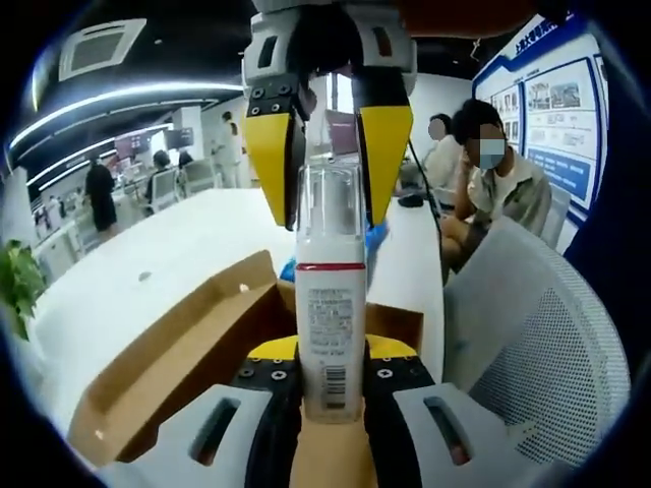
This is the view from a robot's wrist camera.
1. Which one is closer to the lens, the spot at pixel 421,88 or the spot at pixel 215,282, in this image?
I'd say the spot at pixel 215,282.
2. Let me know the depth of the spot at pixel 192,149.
I'd estimate 427.4 cm.
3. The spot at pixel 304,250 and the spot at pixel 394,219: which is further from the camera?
The spot at pixel 394,219 is farther.
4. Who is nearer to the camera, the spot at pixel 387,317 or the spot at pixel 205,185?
The spot at pixel 387,317 is closer.
